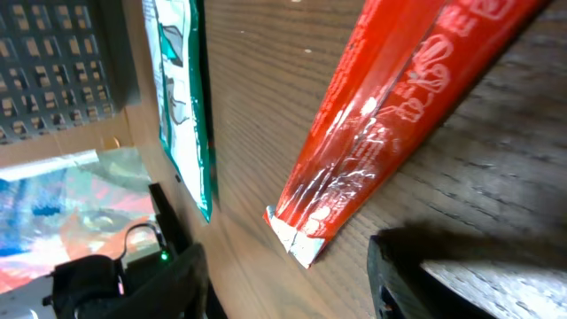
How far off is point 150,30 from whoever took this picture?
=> approx. 9.8 inches
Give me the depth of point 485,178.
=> approx. 2.4 inches
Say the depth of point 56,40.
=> approx. 14.9 inches
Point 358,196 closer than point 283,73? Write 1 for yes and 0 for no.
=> 1
